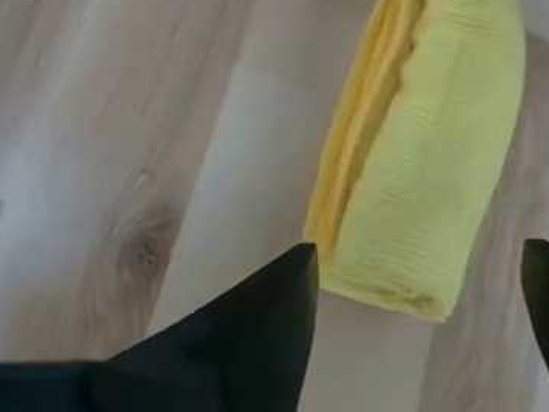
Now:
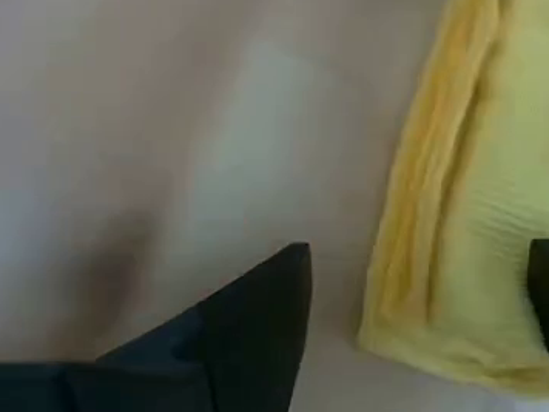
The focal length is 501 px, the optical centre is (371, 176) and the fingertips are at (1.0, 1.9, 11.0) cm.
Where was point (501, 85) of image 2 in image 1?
[409, 78]
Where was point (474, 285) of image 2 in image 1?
[384, 234]
